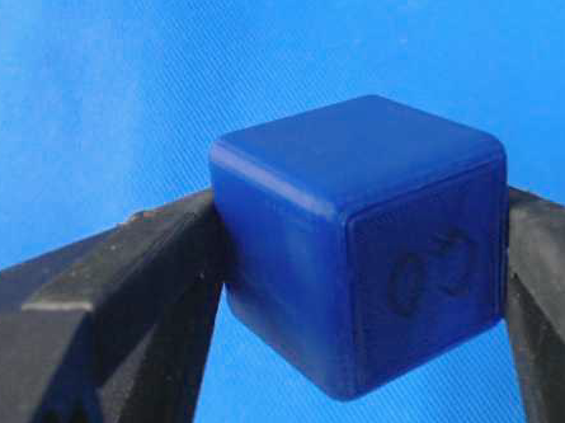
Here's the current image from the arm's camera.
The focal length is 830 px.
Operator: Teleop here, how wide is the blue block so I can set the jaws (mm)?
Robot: 47 millimeters
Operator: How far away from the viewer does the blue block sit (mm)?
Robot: Close to 121 millimeters.
